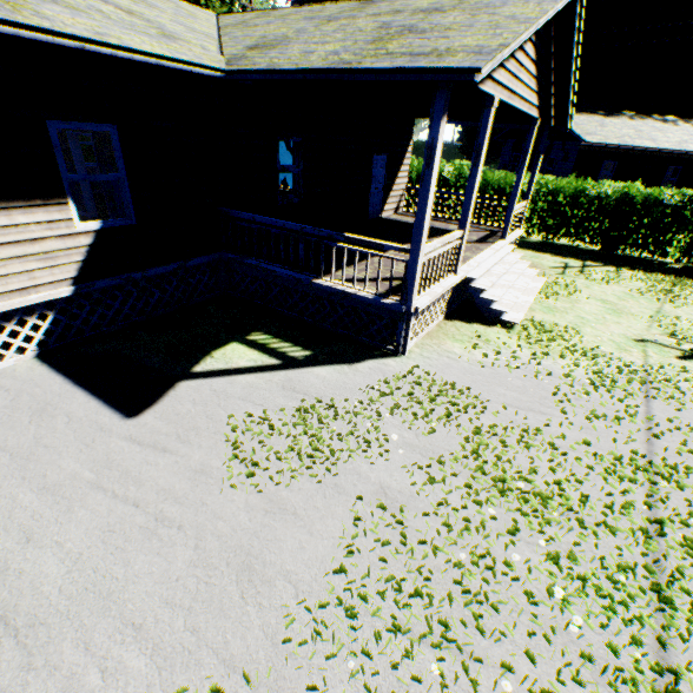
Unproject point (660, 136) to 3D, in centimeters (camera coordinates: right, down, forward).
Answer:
(2120, -1414, 2557)

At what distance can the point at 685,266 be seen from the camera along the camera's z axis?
15408 mm

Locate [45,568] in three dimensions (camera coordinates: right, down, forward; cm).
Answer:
(-279, 206, 347)

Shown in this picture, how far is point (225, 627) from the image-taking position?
3131 mm

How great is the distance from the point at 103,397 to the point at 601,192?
62.1 ft

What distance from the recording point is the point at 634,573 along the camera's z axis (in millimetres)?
3717

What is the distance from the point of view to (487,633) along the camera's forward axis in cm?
320

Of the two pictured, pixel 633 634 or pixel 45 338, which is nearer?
pixel 633 634

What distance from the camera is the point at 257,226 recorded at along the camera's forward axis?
27.0 feet

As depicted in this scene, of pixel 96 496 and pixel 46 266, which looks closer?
pixel 96 496

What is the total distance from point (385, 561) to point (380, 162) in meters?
13.6

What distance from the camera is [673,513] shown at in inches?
175

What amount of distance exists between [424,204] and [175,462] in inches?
204

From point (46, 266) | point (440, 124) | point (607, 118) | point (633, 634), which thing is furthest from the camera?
point (607, 118)

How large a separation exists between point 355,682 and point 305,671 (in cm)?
40

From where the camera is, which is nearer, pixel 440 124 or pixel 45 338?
pixel 440 124

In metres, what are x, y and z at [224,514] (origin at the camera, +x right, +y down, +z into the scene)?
(-1.33, 1.84, 4.08)

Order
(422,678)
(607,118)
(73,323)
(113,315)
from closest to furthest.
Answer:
(422,678)
(73,323)
(113,315)
(607,118)

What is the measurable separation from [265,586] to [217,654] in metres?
0.61

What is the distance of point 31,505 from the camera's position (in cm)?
404

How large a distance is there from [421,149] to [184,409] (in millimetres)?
86895

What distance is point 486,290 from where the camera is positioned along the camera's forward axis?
8921mm

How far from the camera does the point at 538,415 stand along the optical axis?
6.00m
